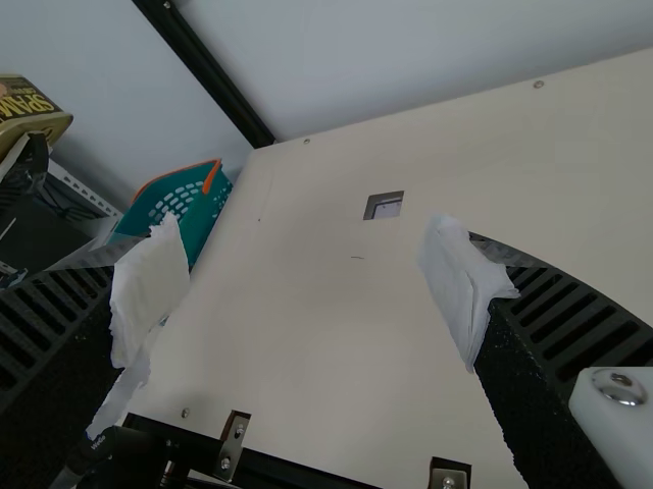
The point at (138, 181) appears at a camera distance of 129.2 centimeters.
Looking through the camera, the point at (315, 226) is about 68.2 centimeters away.
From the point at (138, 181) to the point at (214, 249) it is 66.9 centimeters.
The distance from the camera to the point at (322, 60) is 73.6 centimeters.
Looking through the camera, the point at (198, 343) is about 66.3 centimeters away.
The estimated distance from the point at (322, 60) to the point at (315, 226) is 31.4 centimeters.
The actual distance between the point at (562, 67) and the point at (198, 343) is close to 73.9 centimeters.
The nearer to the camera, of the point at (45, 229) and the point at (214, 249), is the point at (214, 249).
